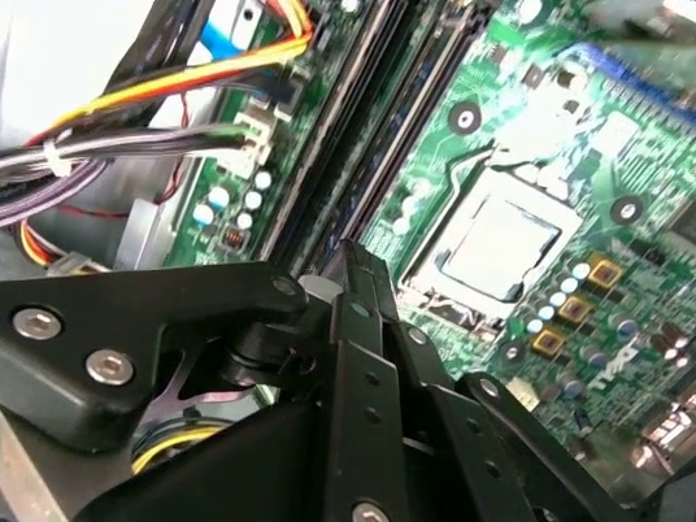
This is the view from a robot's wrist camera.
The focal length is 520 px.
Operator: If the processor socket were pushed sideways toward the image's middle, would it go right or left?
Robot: Left.
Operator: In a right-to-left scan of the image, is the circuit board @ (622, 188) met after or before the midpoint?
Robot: Before.
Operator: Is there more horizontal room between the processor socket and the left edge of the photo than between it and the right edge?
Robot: Yes.
